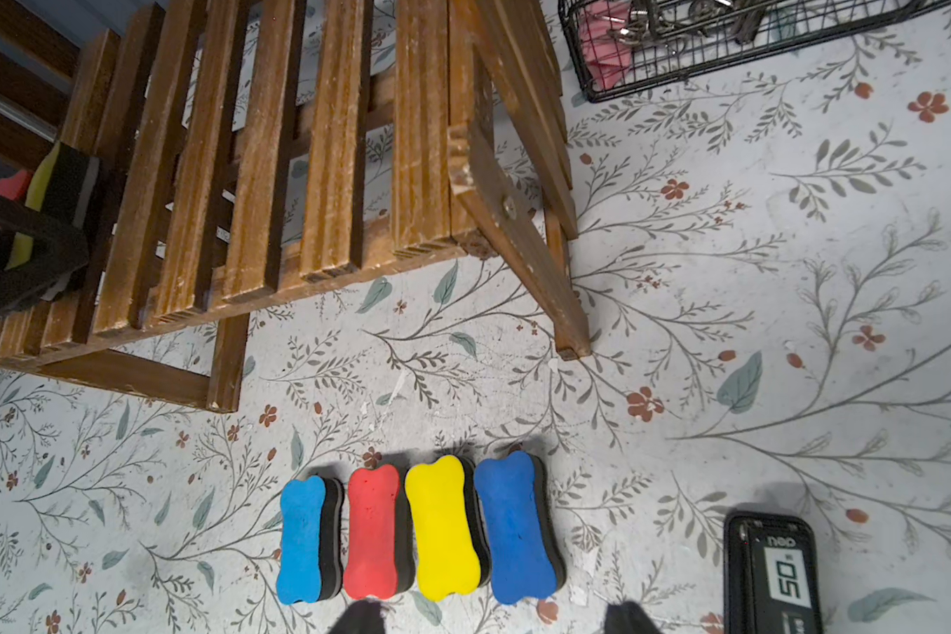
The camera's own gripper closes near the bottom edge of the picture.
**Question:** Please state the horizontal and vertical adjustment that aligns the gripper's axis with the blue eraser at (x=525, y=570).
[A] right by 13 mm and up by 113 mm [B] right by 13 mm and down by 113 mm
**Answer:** B

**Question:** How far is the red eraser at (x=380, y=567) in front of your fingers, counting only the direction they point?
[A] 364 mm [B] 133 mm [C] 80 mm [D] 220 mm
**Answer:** B

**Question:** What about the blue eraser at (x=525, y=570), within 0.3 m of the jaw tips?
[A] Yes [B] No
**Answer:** A

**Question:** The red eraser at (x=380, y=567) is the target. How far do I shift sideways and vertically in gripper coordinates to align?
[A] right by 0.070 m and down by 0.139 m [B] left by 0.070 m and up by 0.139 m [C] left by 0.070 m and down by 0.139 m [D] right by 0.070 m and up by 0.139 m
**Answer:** C

